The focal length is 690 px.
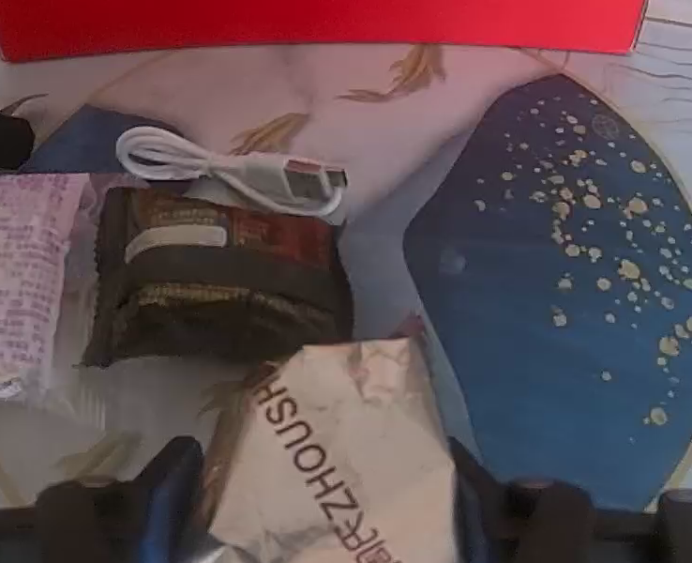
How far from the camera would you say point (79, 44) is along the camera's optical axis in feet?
0.903

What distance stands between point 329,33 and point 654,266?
0.157m

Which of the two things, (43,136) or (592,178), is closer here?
(592,178)

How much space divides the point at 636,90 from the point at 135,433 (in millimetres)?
227

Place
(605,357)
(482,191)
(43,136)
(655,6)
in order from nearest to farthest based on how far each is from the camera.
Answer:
(605,357) < (482,191) < (43,136) < (655,6)

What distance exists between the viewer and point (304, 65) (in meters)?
0.270

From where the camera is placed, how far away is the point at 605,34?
0.266m

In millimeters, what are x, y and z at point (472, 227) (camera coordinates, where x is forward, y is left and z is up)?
(217, -40, 17)

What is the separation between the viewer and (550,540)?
3.08 inches

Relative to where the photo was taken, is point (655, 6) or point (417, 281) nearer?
point (417, 281)

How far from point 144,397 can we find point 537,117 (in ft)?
0.557

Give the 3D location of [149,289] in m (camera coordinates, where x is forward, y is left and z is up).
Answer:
(0.159, 0.046, -0.002)

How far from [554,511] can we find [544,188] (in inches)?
6.24

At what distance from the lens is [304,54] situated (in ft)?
0.900

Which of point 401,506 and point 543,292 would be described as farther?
point 543,292

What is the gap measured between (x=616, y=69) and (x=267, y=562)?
24.7cm

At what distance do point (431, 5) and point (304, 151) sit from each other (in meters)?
0.083

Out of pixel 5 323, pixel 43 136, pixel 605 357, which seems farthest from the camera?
pixel 43 136

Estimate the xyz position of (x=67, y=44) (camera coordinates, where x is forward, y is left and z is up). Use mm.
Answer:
(276, 120, 104)

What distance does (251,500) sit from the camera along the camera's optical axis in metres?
0.108

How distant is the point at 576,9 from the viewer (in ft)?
0.842

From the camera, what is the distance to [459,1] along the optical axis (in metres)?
0.257

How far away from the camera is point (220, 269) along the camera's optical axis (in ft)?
0.536
